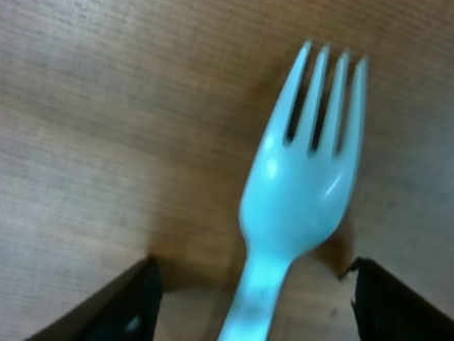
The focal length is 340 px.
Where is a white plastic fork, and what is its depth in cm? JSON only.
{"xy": [302, 179], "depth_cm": 8.0}
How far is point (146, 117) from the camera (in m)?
0.085
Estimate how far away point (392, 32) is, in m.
0.083
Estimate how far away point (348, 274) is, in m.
0.104
